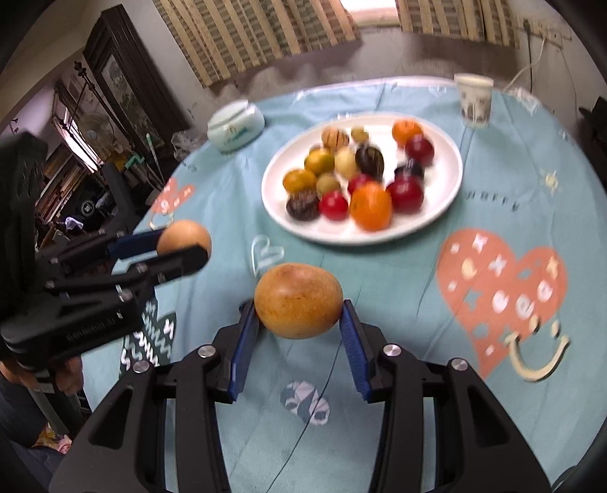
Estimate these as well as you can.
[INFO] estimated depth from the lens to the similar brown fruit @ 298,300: 100 mm
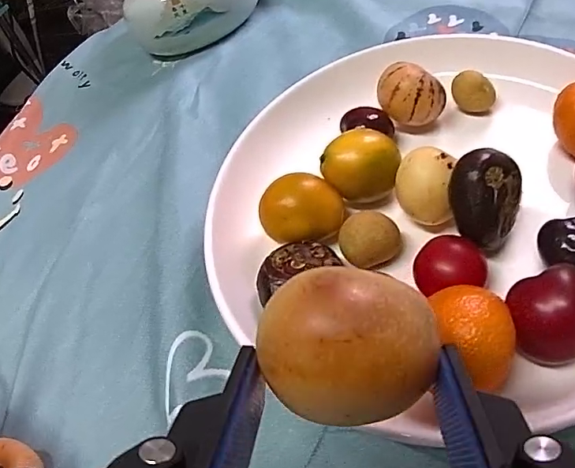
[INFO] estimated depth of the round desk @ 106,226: 324 mm
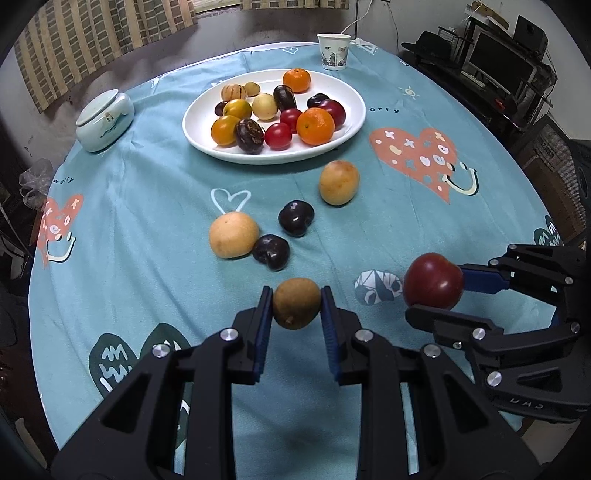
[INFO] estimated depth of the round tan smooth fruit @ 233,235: 183 mm
